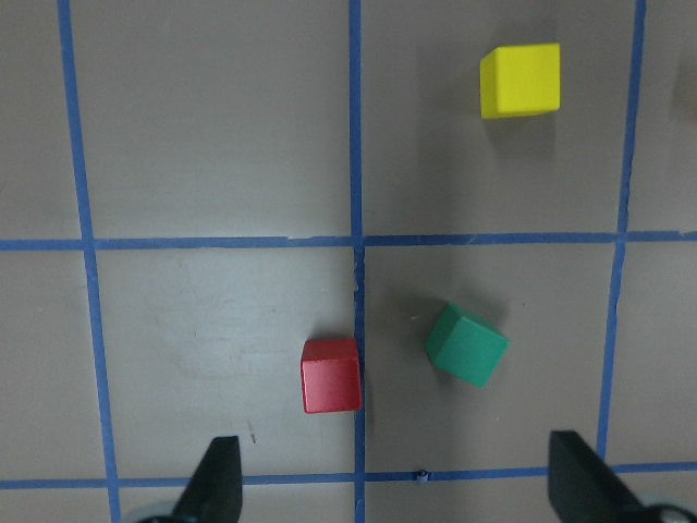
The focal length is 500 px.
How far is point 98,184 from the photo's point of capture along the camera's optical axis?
0.438m

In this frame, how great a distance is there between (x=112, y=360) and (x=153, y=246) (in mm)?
115

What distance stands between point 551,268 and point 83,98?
0.436 meters

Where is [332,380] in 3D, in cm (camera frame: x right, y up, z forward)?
(-1.6, -9.8, 42.4)

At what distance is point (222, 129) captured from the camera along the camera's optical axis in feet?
1.420

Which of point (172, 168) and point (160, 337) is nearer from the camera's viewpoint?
point (172, 168)

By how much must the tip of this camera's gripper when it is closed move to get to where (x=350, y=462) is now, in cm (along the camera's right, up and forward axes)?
(-1.4, -13.8, 33.7)

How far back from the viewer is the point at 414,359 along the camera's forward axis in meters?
0.479

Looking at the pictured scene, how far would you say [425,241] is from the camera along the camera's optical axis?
1.501ft

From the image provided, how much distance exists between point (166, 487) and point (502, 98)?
469mm

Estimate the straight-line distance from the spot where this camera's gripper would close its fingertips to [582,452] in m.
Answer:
0.057

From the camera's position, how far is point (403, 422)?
49.1 centimetres

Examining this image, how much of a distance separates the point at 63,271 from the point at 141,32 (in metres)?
0.218

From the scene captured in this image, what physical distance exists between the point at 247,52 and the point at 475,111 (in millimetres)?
200

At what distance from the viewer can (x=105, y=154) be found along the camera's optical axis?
0.433m

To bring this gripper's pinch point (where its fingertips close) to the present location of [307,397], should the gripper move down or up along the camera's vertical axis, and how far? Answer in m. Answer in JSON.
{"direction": "down", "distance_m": 0.055}

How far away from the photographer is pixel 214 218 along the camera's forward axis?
0.447 m

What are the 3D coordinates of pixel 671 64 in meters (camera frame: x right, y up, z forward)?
(0.278, 0.173, 0.436)

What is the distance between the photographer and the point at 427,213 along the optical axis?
1.484 ft

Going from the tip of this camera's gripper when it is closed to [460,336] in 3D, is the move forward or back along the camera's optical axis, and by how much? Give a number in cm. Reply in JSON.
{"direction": "forward", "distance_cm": 26.2}

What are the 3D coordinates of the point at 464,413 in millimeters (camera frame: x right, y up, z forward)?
(110, -146, 491)

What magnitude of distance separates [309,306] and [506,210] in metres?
0.199

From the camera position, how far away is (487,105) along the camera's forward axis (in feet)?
1.365

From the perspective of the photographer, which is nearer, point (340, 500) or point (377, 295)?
point (377, 295)

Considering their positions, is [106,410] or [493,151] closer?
[493,151]
